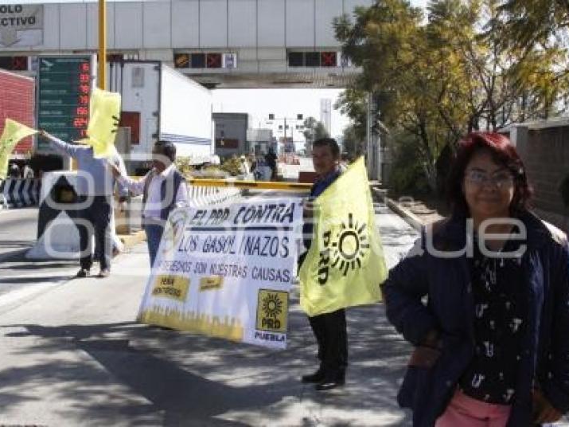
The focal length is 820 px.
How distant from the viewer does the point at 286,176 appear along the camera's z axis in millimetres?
51074

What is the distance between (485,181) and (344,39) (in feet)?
103

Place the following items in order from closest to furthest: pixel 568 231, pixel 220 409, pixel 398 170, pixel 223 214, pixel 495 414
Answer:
pixel 495 414, pixel 220 409, pixel 223 214, pixel 568 231, pixel 398 170

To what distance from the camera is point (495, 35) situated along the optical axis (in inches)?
494

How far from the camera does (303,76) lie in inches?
1669

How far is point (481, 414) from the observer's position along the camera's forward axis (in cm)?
275

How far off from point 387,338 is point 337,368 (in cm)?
175

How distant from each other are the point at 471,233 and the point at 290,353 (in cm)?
402

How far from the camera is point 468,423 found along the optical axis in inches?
109

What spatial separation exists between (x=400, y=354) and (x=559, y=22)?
20.1 feet

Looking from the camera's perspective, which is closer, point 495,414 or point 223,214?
point 495,414

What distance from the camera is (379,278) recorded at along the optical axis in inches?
215

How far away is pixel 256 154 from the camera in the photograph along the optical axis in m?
65.7

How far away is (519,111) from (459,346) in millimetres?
24007

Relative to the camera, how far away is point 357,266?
17.7 feet

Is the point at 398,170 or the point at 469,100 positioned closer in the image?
the point at 469,100

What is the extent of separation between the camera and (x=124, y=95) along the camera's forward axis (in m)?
22.5

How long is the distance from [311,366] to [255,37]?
118 ft

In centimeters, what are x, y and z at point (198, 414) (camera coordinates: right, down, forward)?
(-53, 124, 503)

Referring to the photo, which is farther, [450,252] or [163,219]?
[163,219]

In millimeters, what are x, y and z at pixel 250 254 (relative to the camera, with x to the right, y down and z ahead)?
(-253, 303, 6028)

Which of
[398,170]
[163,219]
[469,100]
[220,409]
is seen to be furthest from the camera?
[398,170]

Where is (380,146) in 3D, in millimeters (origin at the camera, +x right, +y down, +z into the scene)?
(5311, -3666, 45140)
